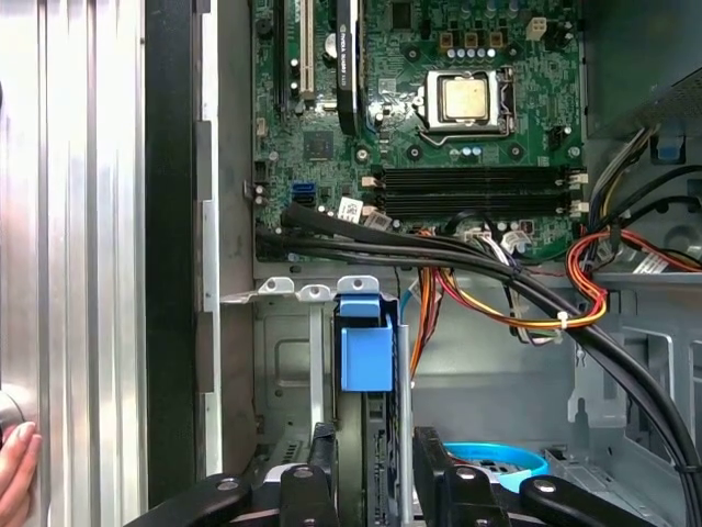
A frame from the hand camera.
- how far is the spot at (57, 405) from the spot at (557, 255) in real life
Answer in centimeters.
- 40.4 centimeters
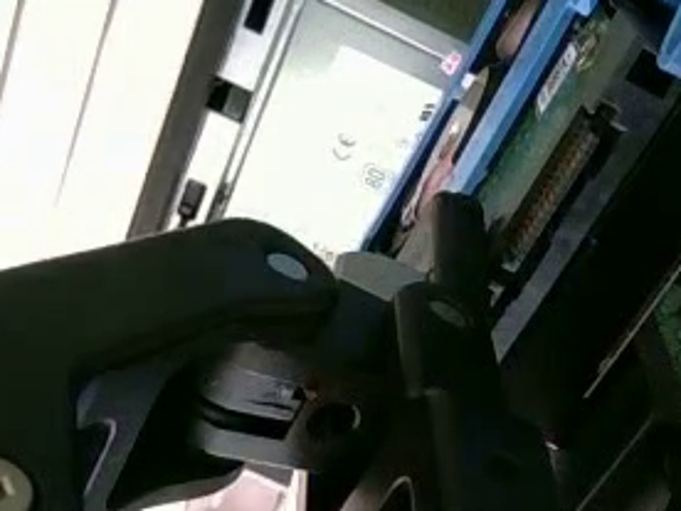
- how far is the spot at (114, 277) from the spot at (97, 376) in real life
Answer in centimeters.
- 1.4 centimeters
